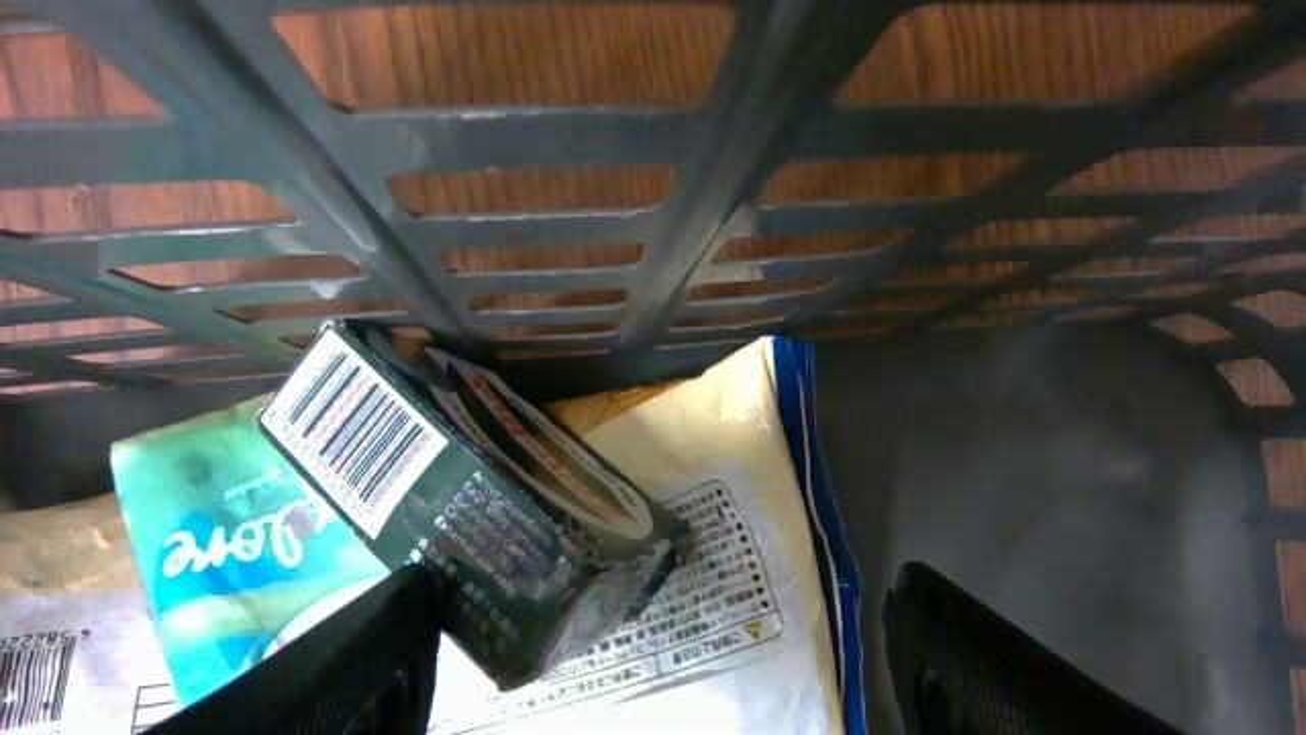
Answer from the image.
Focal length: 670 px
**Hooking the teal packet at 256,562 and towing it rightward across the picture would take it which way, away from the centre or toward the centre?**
toward the centre

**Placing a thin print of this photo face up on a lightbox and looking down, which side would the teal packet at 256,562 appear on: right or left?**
left

